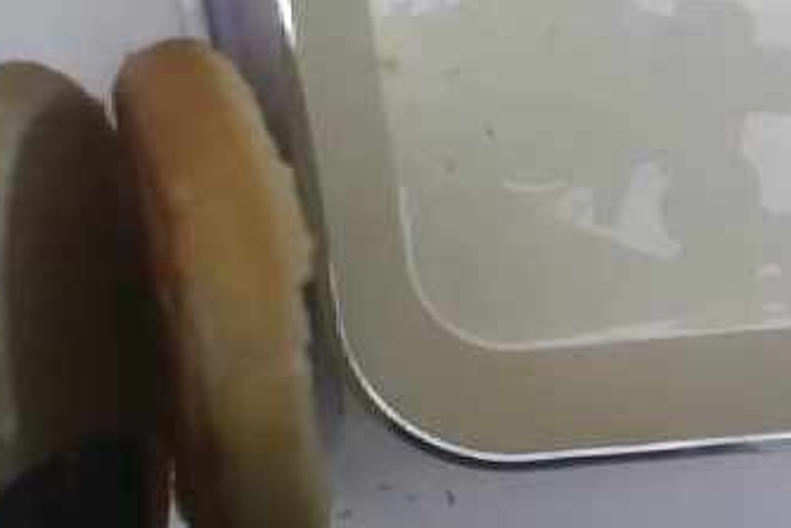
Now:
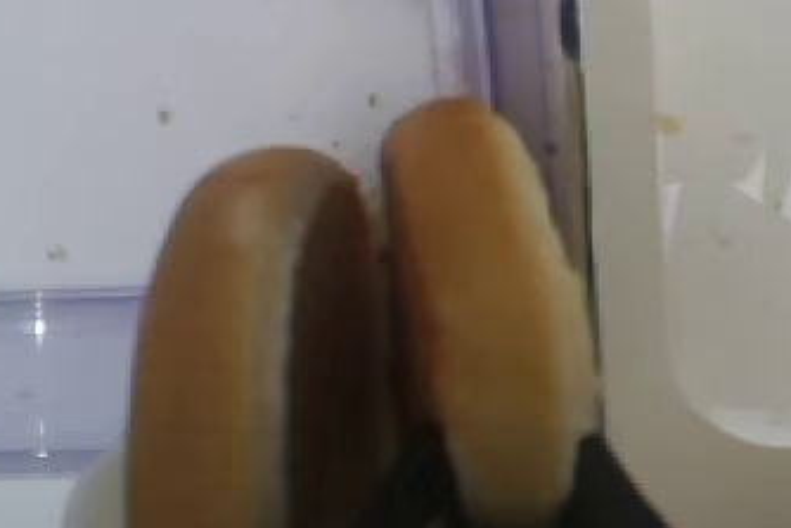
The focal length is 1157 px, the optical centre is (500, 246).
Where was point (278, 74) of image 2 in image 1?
[38, 36]
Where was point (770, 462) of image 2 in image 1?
[507, 367]
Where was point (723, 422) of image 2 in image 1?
[465, 335]
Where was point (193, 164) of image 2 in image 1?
out of view
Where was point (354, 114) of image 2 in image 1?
[111, 70]
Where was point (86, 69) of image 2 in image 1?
out of view
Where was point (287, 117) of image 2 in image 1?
hidden
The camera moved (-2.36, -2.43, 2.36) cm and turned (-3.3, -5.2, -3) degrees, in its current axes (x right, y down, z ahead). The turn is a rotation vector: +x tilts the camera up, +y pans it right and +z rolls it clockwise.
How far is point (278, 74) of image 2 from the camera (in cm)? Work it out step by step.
Match in image 1: (38, 36)
Lens distortion: small
Without the rotation = (38, 36) rotated by (3.3, 5.2, 3) degrees = (164, -47)
Parallax in y = -47 - 74 = -121 px
Pixels from centre = -47 - 246 = -293 px
Depth = (focal length × move down - pixels from centre × move ahead) / parallax = (1157 × (-2.43) - (-293) × 2.36) / (-121) = (-2811.51 - (-691.48)) / (-121) = -2120.03 / (-121) = 17.5 cm
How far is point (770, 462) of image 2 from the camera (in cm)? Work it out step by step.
Match in image 1: (507, 367)
Lens distortion: small
Without the rotation = (507, 367) rotated by (3.3, 5.2, 3) degrees = (607, 303)
Parallax in x = 607 - 770 = -163 px
Pixels from centre = 607 - 500 = 107 px
Depth = (focal length × move right - pixels from centre × move ahead) / parallax = (1157 × (-2.36) - 107 × 2.36) / (-163) = (-2730.52 - 252.52) / (-163) = -2983.04 / (-163) = 18.3 cm
